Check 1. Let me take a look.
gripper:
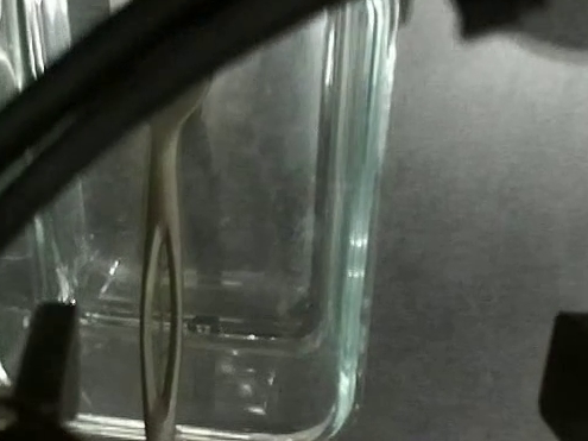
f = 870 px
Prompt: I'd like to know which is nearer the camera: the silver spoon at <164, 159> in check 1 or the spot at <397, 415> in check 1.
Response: the silver spoon at <164, 159> in check 1

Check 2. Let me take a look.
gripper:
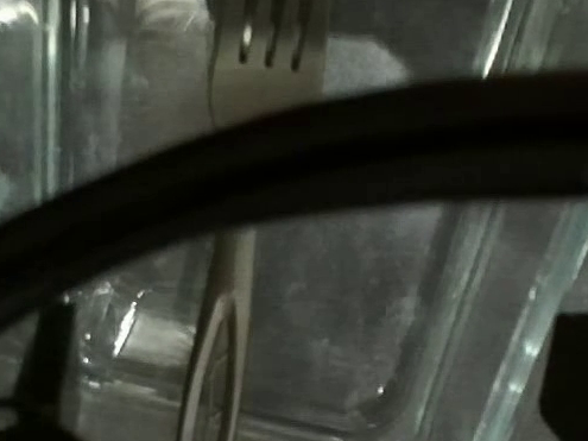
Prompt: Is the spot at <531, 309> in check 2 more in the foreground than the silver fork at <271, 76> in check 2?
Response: yes

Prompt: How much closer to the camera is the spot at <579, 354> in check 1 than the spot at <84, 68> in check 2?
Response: 64 mm

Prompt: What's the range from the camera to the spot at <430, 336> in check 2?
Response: 247 mm

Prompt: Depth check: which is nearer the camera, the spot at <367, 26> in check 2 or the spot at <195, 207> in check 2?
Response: the spot at <195, 207> in check 2

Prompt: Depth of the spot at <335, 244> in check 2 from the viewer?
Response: 238 mm

